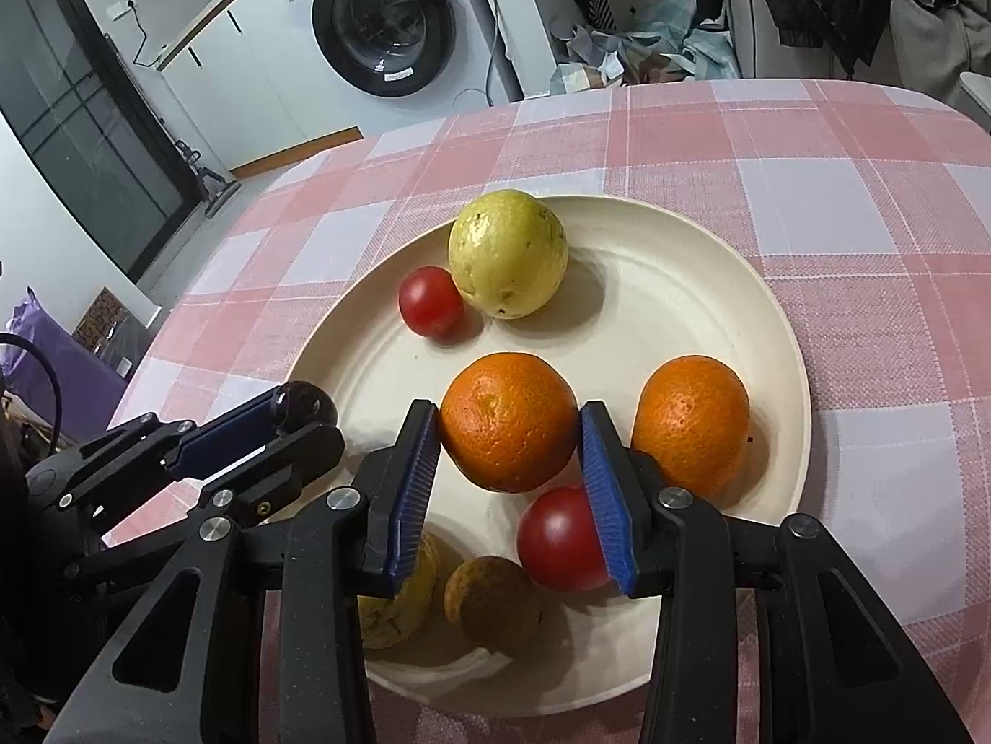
Input: How wide is the small orange @ (x=508, y=415) where the fingers would close on it (cm)?
Output: 3.6 centimetres
Input: Which is closer to where the photo was taken from, the cream plate @ (x=653, y=288) or the small orange @ (x=508, y=415)?
Output: the small orange
Input: Depth estimate for the brown fruit @ (x=488, y=597), please. (Unit: cm)
Output: 9.6 centimetres
